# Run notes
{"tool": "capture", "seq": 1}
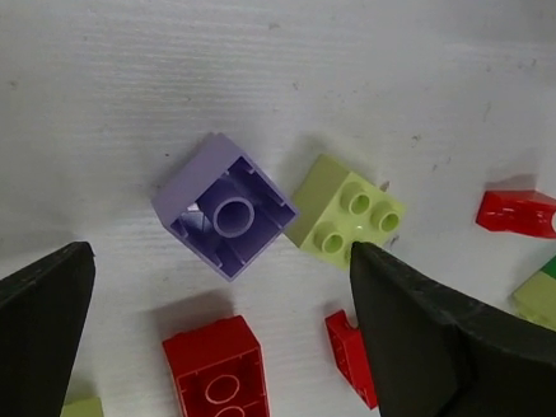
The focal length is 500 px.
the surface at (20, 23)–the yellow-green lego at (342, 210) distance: 11 cm
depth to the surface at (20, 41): 12 cm
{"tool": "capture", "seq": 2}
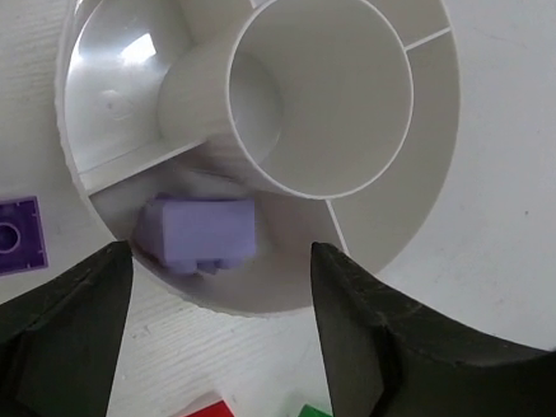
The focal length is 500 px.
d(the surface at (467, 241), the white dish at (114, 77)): 24 cm
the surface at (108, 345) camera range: 12 cm
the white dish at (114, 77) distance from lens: 23 cm
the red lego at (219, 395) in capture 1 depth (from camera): 18 cm
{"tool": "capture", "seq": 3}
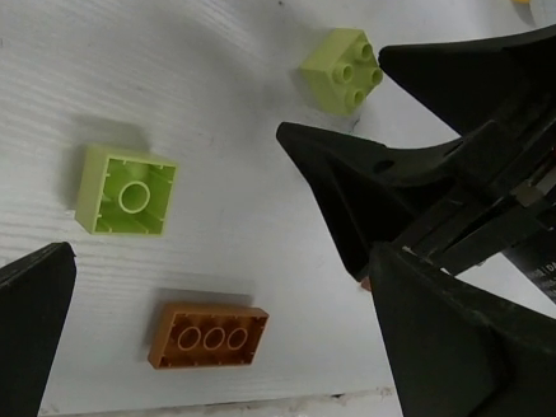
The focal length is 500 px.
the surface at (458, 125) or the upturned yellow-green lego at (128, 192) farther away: the surface at (458, 125)
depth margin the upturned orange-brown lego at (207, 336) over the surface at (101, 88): 6 cm
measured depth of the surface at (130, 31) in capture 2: 23 cm
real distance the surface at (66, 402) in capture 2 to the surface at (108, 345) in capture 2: 3 cm
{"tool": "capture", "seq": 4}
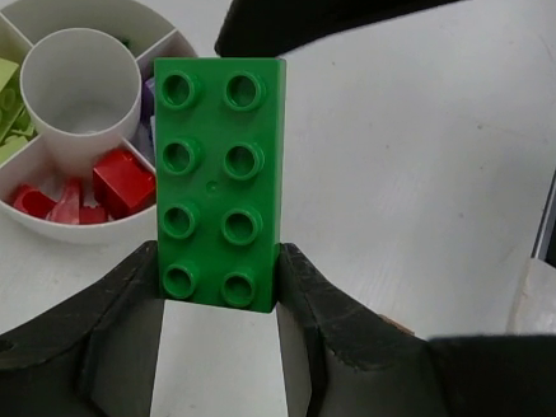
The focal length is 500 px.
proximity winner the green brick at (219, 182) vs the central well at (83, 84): the green brick
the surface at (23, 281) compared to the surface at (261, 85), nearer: the surface at (261, 85)
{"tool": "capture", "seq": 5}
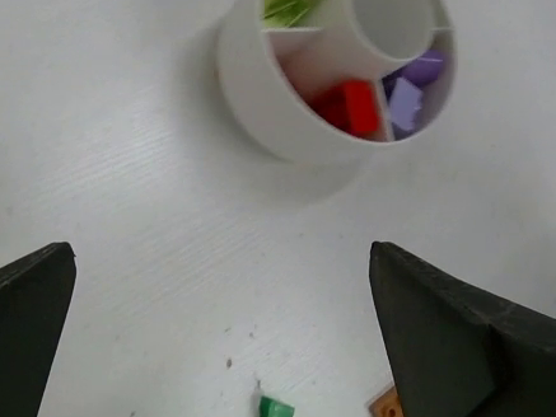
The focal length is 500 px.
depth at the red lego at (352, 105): 30 cm
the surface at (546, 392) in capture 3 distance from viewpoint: 7 cm
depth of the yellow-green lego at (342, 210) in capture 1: 17 cm
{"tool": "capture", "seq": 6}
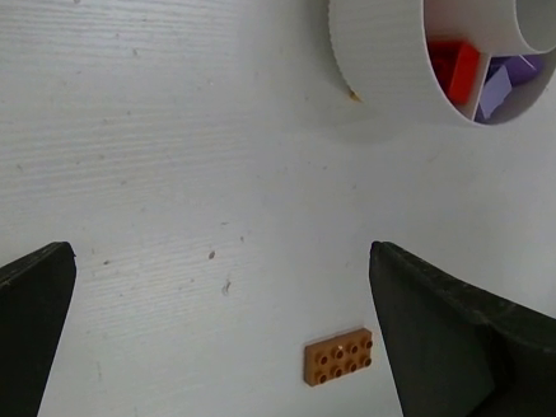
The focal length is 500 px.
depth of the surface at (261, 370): 37 cm
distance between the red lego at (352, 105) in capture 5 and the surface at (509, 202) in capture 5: 26 cm
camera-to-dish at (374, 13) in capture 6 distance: 29 cm
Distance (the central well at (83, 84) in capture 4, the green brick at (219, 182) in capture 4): 20 cm
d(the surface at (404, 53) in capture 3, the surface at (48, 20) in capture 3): 17 cm
